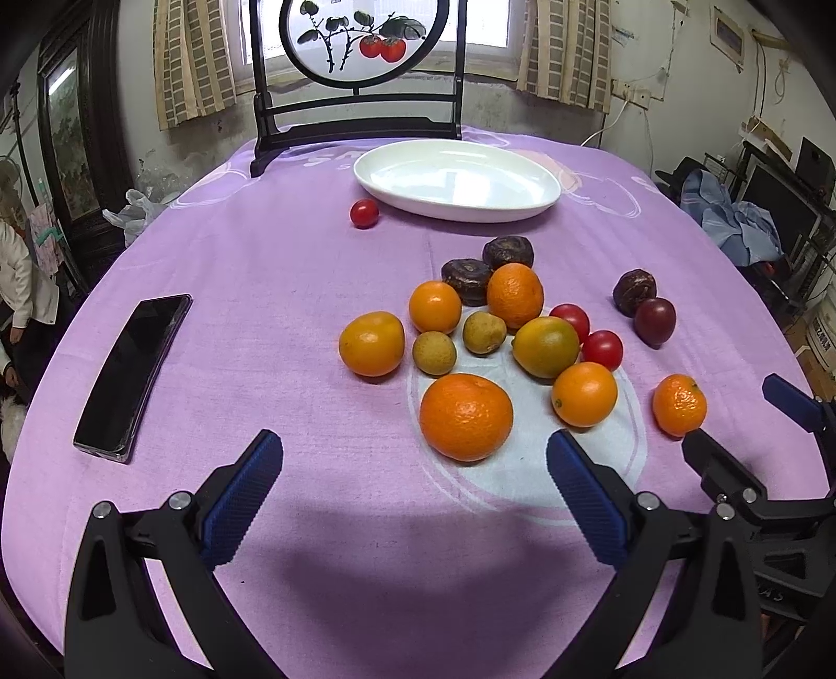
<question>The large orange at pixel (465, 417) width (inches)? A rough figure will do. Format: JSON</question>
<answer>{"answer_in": 2}</answer>
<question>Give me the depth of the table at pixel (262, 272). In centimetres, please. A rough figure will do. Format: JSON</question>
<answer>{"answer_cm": 26}</answer>
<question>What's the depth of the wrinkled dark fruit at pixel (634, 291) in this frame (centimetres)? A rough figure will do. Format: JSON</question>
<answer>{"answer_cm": 22}</answer>
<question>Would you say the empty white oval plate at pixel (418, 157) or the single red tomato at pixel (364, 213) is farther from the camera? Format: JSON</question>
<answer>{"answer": "empty white oval plate"}</answer>
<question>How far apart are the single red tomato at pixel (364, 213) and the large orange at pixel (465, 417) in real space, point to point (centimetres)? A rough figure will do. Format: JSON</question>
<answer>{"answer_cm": 24}</answer>
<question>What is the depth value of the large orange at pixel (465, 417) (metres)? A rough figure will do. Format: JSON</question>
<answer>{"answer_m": 0.14}</answer>
